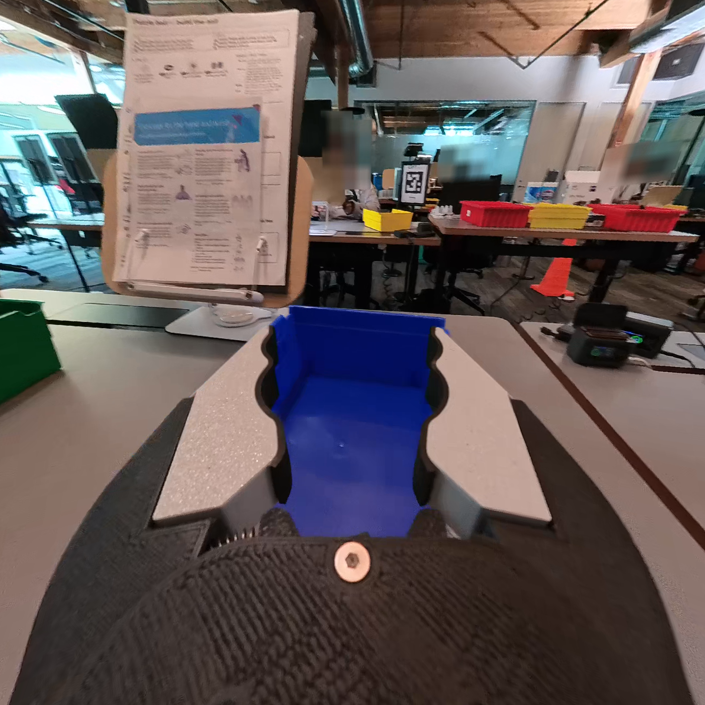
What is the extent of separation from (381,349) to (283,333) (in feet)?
0.45

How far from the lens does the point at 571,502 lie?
62 millimetres

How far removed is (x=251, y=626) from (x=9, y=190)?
623.2 cm

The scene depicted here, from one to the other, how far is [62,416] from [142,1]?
889 mm

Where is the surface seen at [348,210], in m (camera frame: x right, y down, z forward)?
(-0.021, -0.933, 1.959)

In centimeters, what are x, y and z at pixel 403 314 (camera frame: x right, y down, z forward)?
(6.9, -5.1, 39.9)

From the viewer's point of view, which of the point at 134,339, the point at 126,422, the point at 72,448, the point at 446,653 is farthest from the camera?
the point at 134,339

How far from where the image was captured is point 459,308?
2658 mm

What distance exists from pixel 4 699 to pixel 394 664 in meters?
0.28

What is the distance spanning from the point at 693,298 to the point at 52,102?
908.6cm

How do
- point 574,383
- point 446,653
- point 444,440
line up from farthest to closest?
point 574,383
point 444,440
point 446,653

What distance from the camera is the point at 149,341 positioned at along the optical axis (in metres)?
0.54

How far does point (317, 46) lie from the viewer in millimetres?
4211

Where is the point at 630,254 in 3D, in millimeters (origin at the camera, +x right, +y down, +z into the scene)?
(1456, -516, 1564)

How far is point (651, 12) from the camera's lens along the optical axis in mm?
4184

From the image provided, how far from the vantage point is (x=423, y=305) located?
218.9cm

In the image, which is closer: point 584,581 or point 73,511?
point 584,581

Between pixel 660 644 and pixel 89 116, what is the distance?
2.34 m

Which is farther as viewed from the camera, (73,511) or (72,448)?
(72,448)

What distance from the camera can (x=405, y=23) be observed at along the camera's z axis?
4.85 metres

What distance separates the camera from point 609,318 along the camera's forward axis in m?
0.50

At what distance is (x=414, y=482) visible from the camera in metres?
0.08

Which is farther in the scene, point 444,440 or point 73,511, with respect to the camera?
point 73,511
